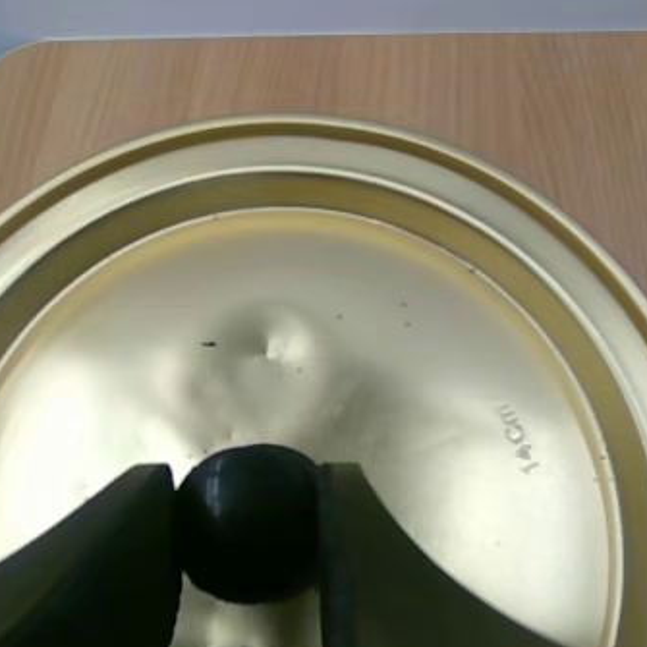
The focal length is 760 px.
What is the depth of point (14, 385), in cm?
15.7
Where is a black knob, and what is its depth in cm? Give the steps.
Position in the image: (248, 503)
Opposite edges: (247, 447), (247, 603)
Size in pixels = 603 - 447 = 156 px
Actual size ~ 2.4 cm
Depth = focal length * actual size / size in pixels = 760 * 2.4 / 156 = 11.7 cm
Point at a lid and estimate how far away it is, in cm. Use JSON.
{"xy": [335, 290], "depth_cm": 15.7}
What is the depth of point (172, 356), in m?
0.155
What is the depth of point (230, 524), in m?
0.113
